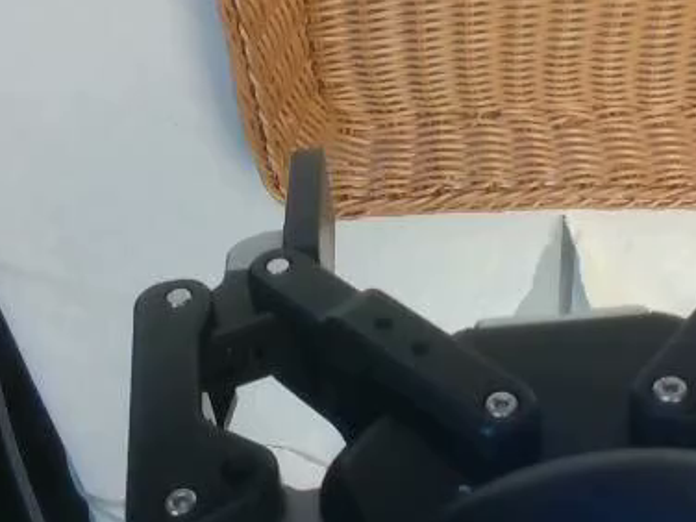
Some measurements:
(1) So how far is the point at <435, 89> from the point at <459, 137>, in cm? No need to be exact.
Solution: It comes to 3 cm.
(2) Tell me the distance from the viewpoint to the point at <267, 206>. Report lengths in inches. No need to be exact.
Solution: The camera is 27 in from the point at <267, 206>.
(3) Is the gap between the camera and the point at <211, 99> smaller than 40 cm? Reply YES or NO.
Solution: NO.
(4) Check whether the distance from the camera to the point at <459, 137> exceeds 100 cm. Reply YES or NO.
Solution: NO.
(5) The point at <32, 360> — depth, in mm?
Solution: Maybe 806 mm.
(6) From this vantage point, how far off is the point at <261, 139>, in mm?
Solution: That's 583 mm.
